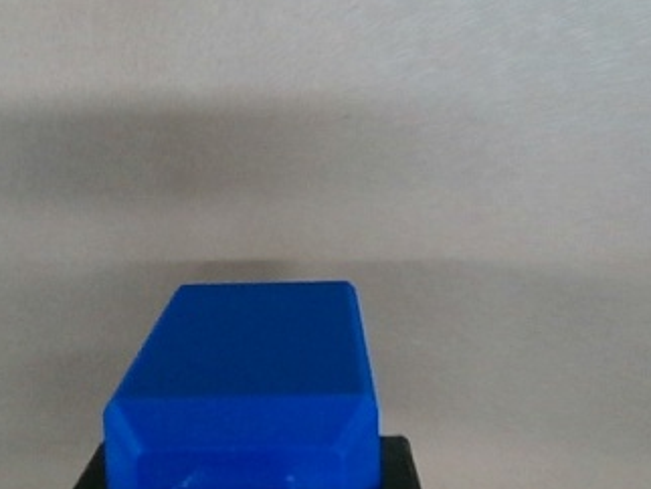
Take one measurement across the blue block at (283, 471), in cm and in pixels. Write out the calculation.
Real span: about 4.5 cm
Endpoints: (108, 471), (379, 471)
Span in pixels = 379 - 108 = 271 px
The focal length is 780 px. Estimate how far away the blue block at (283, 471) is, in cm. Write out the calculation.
Distance from the camera = focal length * real span / span in pixels = 780 * 4.5 / 271 = 13.0 cm
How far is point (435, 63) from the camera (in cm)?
23.5
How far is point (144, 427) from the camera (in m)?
0.13
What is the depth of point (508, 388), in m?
0.25
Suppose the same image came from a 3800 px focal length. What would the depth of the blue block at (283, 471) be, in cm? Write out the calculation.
Distance from the camera = focal length * real span / span in pixels = 3800 * 4.5 / 271 = 63.1 cm
